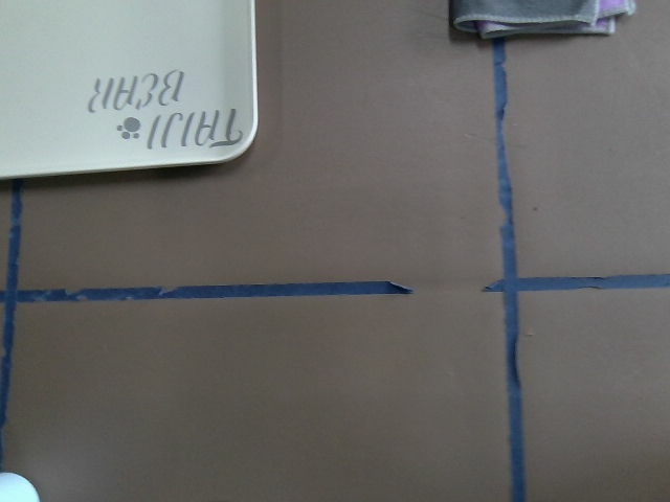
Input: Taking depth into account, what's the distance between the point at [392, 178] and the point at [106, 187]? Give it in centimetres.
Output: 23.4
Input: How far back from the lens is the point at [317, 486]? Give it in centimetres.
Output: 36.2
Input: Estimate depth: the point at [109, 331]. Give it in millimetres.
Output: 385
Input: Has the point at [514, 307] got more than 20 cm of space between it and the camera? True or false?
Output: true
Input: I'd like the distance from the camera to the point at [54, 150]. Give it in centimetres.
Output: 40.2
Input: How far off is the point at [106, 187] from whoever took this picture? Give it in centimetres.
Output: 39.8
